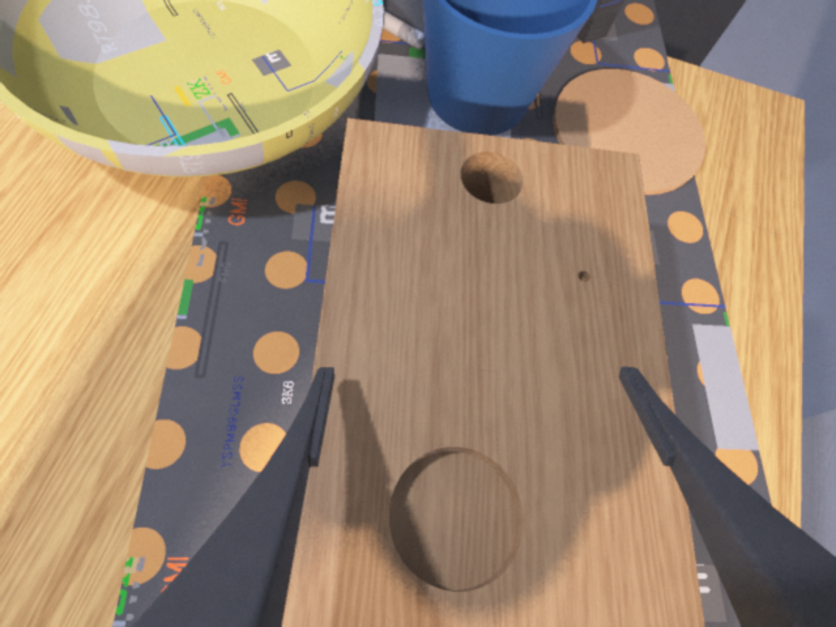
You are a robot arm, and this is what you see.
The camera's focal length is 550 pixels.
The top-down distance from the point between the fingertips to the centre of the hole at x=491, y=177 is 3.4 inches.
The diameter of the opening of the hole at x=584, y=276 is 0.2 inches.
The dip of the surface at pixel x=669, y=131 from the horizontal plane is 0°.
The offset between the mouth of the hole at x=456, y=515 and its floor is 0.3 inches.
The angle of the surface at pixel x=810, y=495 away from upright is 0°.
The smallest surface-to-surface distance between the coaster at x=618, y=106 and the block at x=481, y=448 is 1.5 inches.
